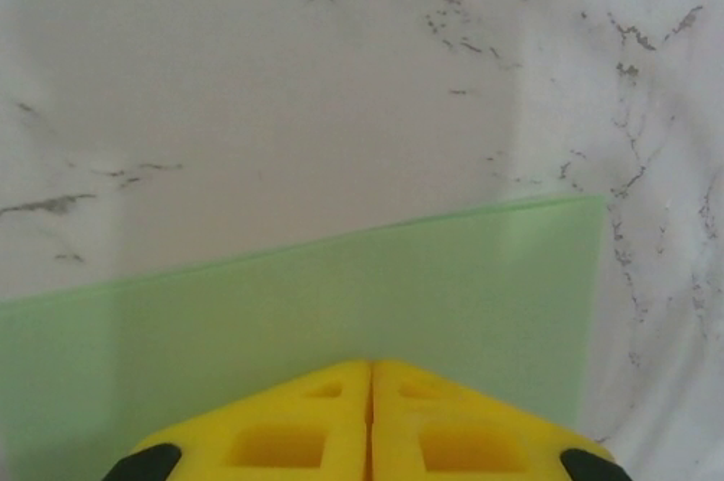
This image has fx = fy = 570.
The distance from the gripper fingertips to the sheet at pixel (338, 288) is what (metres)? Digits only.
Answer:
0.021
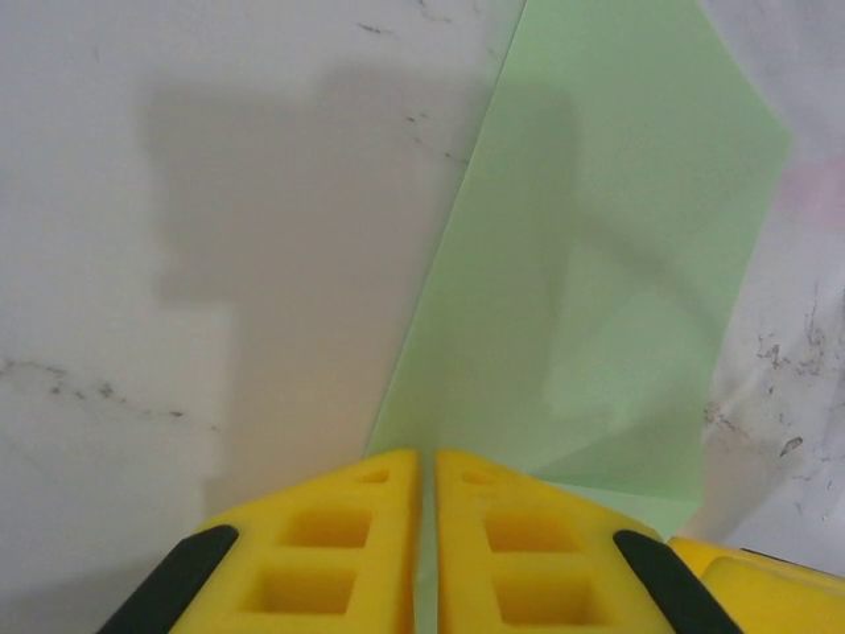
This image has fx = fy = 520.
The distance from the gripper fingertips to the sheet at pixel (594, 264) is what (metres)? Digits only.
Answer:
0.055
